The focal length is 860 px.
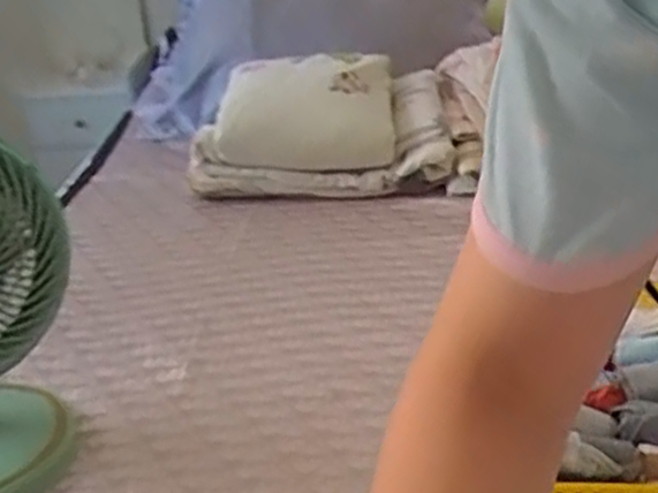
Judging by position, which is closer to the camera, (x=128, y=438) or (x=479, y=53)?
(x=128, y=438)

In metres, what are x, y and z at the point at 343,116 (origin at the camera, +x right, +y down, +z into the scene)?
(0.023, -0.202, 1.338)

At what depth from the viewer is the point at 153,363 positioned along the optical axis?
0.945 metres

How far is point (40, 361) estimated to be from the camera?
0.961 m

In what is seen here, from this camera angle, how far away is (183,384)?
3.015ft

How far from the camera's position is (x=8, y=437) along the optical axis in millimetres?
863

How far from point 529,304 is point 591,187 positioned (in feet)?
0.250

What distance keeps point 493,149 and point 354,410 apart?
0.570 m

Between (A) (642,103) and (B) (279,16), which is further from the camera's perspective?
(B) (279,16)

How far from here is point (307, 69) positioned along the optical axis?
1.385 meters

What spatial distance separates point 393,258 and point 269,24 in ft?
1.838

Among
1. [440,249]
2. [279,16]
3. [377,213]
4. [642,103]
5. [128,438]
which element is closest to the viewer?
[642,103]

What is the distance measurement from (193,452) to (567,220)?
1.918 feet

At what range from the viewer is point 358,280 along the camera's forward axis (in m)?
1.084

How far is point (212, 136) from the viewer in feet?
4.180

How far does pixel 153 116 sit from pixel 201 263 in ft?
1.710

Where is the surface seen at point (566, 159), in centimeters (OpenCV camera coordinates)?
(8.7, -3.2, 31.1)

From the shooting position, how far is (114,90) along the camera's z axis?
7.428 ft

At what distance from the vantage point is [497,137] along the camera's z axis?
1.116 feet

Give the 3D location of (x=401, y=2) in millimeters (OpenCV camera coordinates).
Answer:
(124, -416, 1460)

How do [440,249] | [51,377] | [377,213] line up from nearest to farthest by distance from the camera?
[51,377], [440,249], [377,213]

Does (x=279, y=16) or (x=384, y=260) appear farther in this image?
(x=279, y=16)

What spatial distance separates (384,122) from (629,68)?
3.457ft
